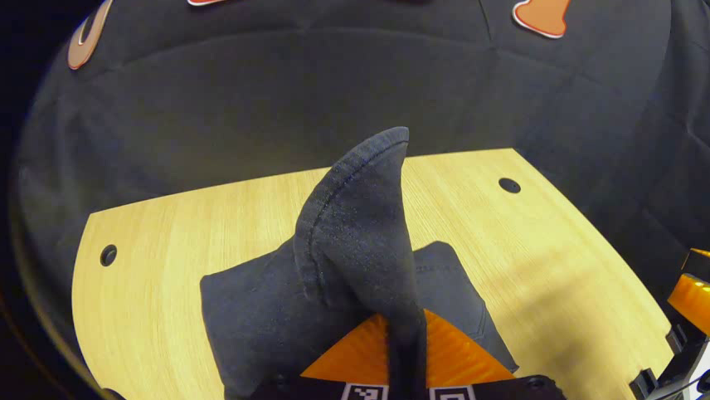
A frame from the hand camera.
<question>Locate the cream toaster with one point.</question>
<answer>no cream toaster in this image</answer>
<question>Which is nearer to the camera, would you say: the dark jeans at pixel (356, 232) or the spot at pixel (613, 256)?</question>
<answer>dark jeans at pixel (356, 232)</answer>
